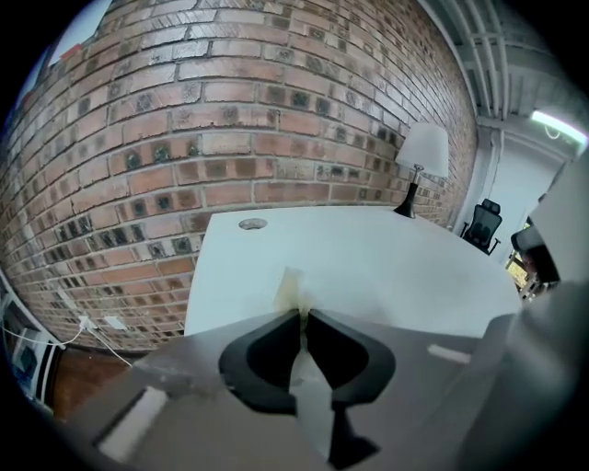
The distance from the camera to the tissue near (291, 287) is 11.4 centimeters.
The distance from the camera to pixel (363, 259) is 20.2 centimeters.
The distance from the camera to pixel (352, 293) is 14.6 centimeters.
